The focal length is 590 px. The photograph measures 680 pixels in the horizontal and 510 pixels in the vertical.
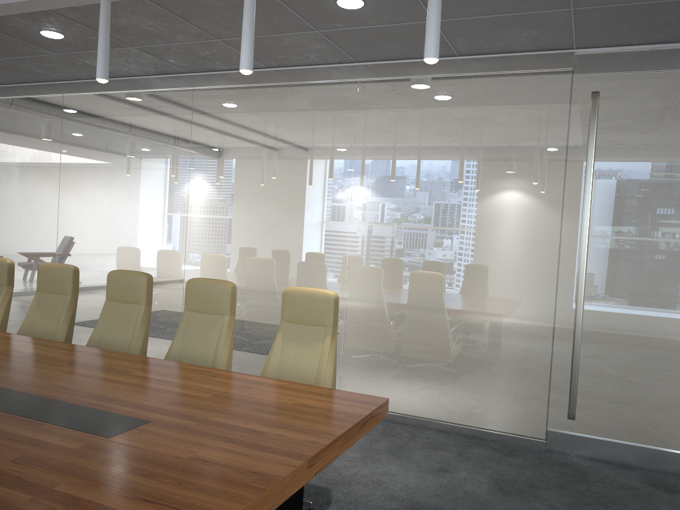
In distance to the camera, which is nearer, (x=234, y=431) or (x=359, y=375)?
(x=234, y=431)

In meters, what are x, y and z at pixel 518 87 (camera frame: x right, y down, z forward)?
(1.59, -1.50, 5.27)

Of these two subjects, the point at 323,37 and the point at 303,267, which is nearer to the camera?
the point at 323,37

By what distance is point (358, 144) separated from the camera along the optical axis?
5.87 m

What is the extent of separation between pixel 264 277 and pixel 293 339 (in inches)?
85.4

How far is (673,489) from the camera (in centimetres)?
452

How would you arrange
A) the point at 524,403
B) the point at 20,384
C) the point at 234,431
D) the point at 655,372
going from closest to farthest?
the point at 234,431 < the point at 20,384 < the point at 655,372 < the point at 524,403

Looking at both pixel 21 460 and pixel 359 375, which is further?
pixel 359 375

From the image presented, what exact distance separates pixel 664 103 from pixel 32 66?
650 centimetres

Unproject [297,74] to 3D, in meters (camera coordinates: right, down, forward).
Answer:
(-0.44, -1.87, 6.10)

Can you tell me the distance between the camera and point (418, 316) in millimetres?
5646

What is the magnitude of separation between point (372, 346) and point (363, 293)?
53 cm

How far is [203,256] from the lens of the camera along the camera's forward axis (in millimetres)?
6614

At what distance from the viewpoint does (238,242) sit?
6.43 m

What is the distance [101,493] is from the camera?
1.97 m

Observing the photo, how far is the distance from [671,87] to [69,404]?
195 inches

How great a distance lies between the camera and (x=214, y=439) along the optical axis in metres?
2.52

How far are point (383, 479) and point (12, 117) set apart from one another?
673cm

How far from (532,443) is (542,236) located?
1838 mm

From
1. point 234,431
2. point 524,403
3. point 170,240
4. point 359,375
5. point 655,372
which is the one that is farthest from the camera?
point 170,240

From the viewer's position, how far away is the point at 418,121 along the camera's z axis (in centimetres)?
563

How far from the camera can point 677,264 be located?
190 inches

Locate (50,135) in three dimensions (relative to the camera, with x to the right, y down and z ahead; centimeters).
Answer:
(-369, -153, 751)
